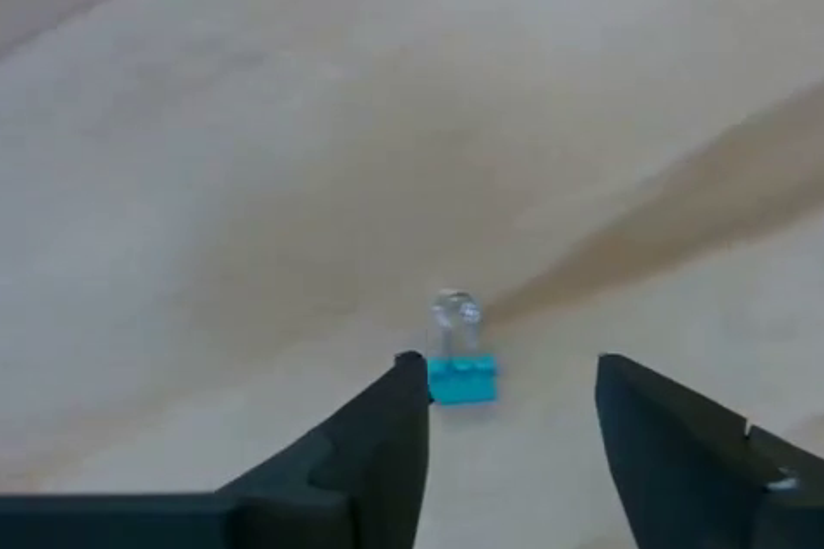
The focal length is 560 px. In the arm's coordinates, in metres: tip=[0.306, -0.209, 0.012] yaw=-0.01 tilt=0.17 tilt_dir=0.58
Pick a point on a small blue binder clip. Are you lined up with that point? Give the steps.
Small blue binder clip: pixel (463, 368)
Spot straight below the gripper: (497, 333)
Offset right in the picture ≈ -0.009 m
Offset up in the picture ≈ -0.006 m
Picture right, in the arm's axes = (cos(yaw), sin(yaw)) = (cos(-0.01), sin(-0.01)) = (1.000, -0.010)
Picture up, in the arm's axes = (-sin(yaw), cos(yaw)) = (0.010, 1.000)
Move = offset right * picture right + offset up * picture up = -0.009 * (1.000, -0.010) + (-0.006) * (0.010, 1.000) = (-0.009, -0.006) m
New position = tip + move = (0.306, -0.209) + (-0.009, -0.006) = (0.297, -0.215) m
Distance to move = sqrt((-0.009)^2 + (-0.006)^2) = 0.011 m
Lined up (within 0.02 m)? 0.011 < 0.02, so yes
